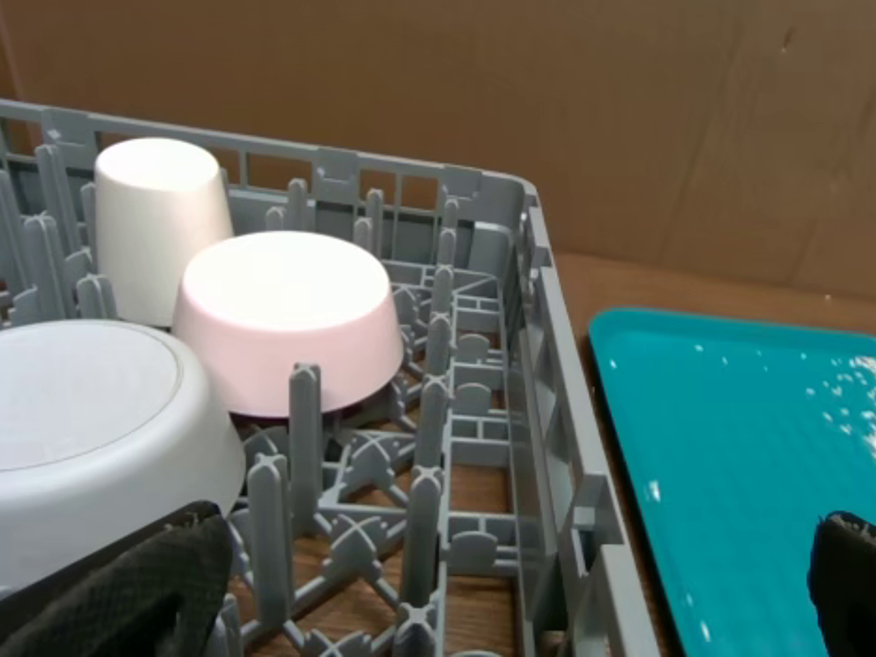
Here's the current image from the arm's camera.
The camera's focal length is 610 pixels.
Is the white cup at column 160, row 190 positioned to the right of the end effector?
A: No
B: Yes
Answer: A
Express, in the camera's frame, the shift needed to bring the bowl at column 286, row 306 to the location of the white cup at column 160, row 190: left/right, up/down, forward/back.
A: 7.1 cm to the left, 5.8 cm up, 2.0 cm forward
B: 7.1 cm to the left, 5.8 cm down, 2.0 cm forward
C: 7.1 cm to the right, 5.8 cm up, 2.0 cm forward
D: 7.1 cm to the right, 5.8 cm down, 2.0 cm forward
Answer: A
